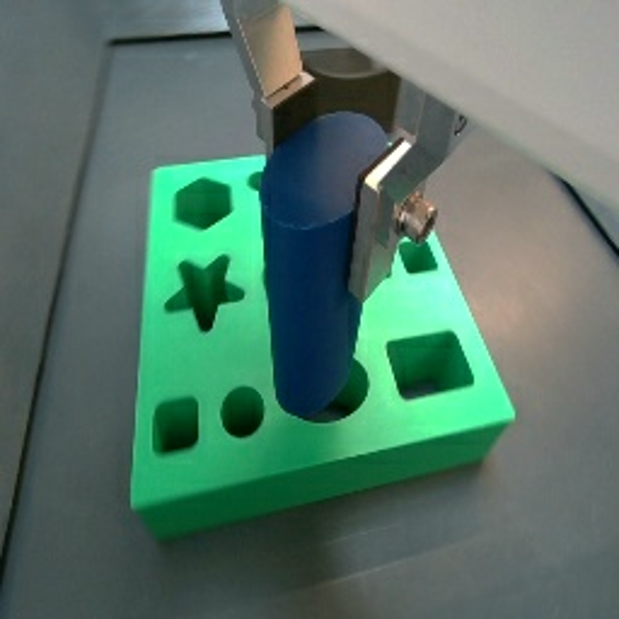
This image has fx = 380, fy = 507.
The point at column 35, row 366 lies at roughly 28 cm from the camera.
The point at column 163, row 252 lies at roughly 29 cm from the camera.
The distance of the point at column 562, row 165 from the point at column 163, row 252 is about 27 cm.
